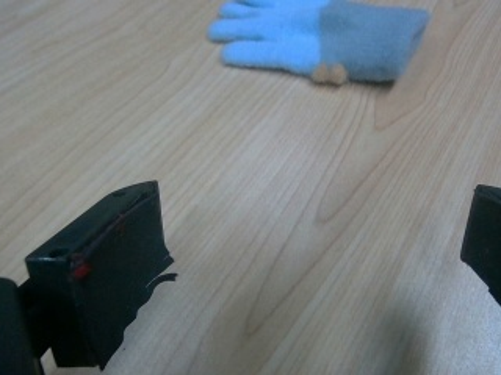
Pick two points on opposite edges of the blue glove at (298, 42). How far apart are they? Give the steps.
Physical size ≈ 12.7 cm
Endpoints: (213, 42), (420, 42)
Apparent size = 420 - 213 = 207 px
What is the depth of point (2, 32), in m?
0.244
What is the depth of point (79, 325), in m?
0.062
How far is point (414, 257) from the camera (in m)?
0.127
